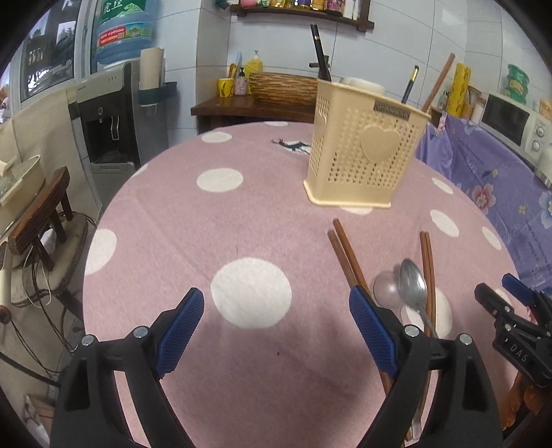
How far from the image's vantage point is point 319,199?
27.0 cm

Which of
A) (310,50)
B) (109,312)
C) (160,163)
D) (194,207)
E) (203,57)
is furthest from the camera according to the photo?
(310,50)

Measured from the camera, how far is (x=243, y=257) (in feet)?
0.656

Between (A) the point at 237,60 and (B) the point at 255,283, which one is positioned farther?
(A) the point at 237,60

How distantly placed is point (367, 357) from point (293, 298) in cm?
8.2

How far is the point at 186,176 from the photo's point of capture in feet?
0.982

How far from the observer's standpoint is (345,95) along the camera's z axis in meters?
0.171

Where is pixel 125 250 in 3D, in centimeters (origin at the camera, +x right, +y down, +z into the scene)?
(-16.4, 2.1, 18.6)

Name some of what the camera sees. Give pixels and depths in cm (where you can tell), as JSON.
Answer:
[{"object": "clear spoon", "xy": [386, 287]}, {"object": "pink dotted tablecloth", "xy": [165, 220], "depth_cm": 22.5}, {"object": "beige holder", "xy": [362, 155], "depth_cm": 22.5}, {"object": "metal spoon", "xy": [412, 286], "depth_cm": 17.0}]

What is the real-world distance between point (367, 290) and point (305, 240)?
0.275ft

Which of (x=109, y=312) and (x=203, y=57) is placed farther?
(x=203, y=57)

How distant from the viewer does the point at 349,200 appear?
0.275 metres

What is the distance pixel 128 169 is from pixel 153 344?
2.878 ft

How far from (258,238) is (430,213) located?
0.297 meters

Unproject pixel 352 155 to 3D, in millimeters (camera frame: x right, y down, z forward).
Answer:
(89, -88, 225)

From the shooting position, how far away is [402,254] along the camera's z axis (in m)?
0.222

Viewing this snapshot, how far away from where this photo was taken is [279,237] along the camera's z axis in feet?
0.734

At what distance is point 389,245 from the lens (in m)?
0.231
